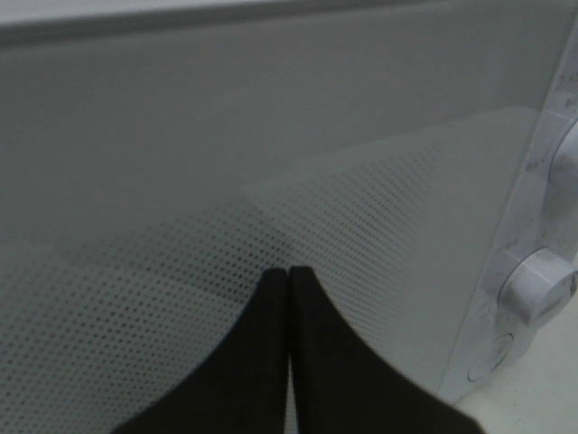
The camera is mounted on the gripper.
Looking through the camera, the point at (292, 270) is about 4.5 in away.
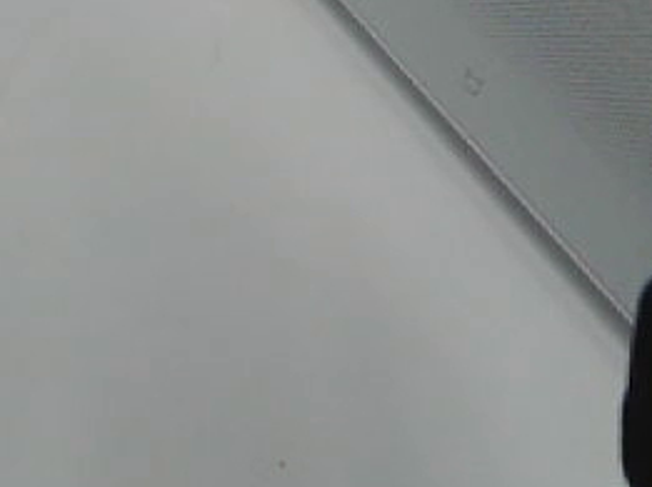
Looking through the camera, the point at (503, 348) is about 16.6 in away.
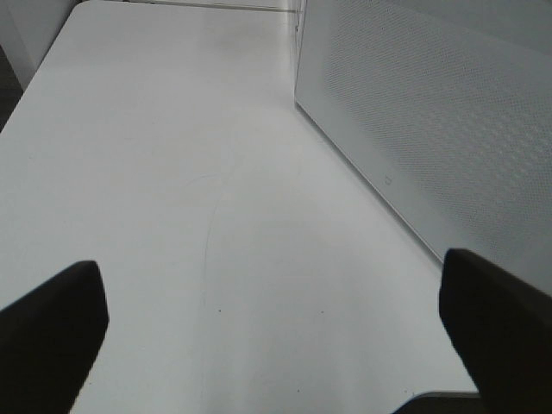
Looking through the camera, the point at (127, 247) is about 15.8 in away.
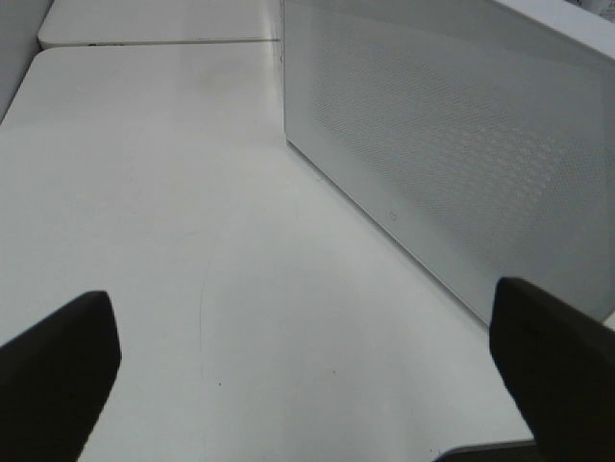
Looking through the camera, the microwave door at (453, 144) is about 13.5 in away.
